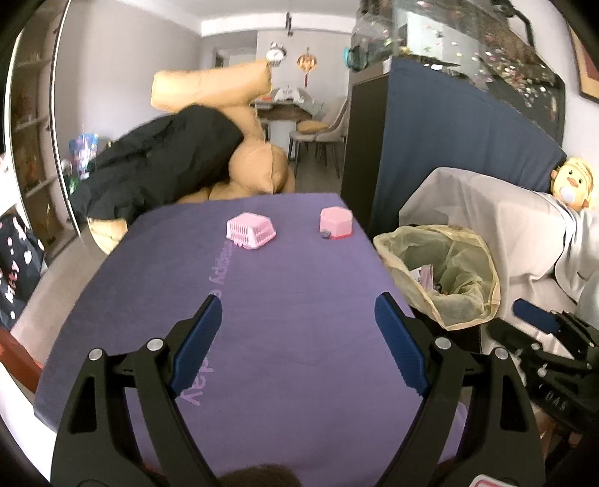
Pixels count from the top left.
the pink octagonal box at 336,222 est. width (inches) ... 2.3
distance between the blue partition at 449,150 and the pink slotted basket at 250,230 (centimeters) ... 56.0
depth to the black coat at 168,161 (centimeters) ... 61.1
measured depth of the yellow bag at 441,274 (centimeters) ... 42.8
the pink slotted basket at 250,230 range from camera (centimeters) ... 37.6
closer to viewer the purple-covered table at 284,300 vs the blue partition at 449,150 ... purple-covered table
